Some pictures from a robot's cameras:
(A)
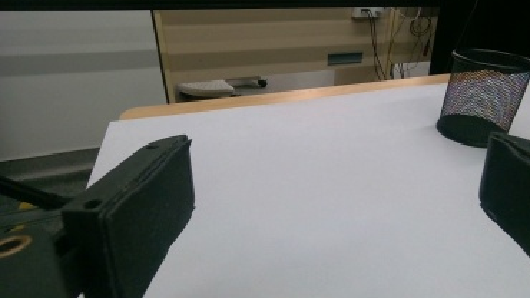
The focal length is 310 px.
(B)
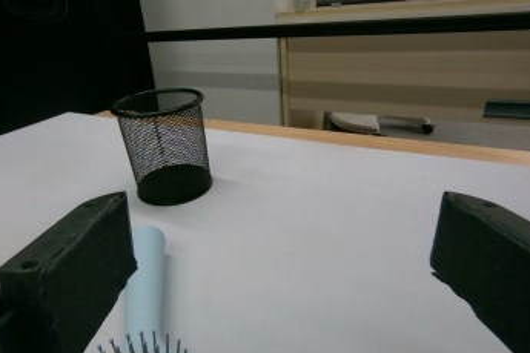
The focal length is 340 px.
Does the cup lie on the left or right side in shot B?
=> left
